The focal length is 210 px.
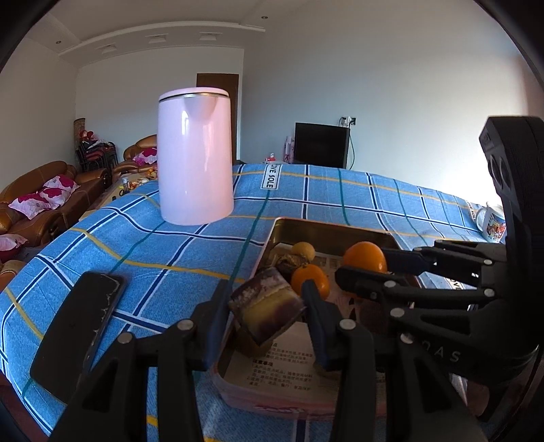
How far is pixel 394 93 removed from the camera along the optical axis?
104.5 centimetres

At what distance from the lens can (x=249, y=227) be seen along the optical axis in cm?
31.4

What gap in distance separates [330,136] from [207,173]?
1621 mm

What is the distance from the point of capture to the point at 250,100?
10.844ft

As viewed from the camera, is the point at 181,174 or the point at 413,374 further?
the point at 181,174

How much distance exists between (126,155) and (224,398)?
12.788ft

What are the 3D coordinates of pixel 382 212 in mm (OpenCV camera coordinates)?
(243, -42, 386)

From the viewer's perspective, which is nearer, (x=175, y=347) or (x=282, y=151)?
(x=175, y=347)

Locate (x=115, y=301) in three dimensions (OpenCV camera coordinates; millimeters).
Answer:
(-149, 68, 158)

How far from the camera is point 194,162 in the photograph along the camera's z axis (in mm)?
280

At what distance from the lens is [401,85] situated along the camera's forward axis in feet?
3.179

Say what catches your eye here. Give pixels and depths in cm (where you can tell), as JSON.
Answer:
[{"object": "metal tray", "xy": [326, 227], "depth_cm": 24.0}, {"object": "yellowish fruit", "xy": [303, 251], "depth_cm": 22.8}, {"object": "black phone", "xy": [80, 335]}, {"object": "tall pink kettle", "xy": [196, 156], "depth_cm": 27.7}, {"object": "blue checked tablecloth", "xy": [170, 244], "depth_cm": 26.0}, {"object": "mug", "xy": [490, 222]}]

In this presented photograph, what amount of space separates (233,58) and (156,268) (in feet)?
15.301

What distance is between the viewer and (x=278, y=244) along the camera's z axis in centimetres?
26.2

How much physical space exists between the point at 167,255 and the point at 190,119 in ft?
0.616

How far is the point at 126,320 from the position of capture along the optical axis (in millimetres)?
149

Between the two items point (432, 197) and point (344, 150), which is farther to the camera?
point (344, 150)

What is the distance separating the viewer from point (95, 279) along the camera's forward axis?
172 millimetres
